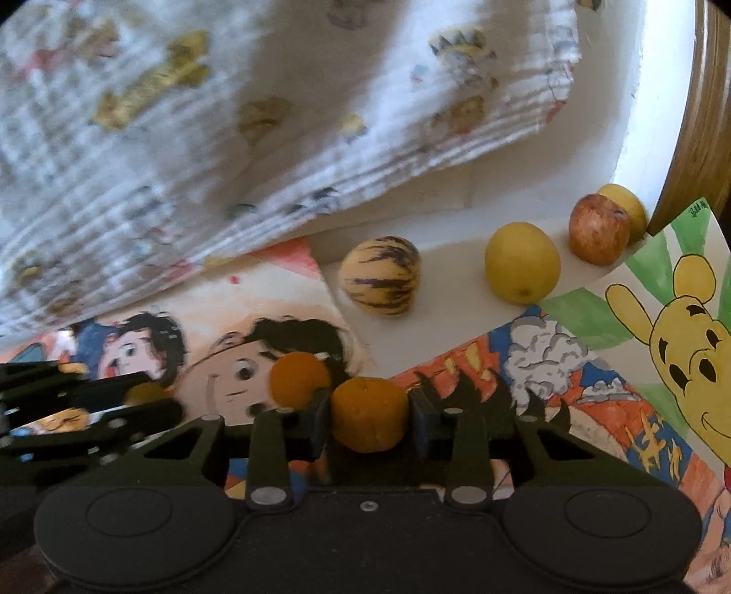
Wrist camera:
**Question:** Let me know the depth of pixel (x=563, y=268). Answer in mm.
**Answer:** Approximately 264mm

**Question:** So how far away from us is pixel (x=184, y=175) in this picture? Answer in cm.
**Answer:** Approximately 15.6cm

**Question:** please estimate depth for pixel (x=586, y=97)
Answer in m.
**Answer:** Approximately 0.227m

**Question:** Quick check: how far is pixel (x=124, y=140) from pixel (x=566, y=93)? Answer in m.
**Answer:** Approximately 0.299m

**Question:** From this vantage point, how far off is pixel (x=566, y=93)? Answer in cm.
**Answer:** Approximately 18.9cm

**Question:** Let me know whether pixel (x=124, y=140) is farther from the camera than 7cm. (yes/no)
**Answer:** Yes

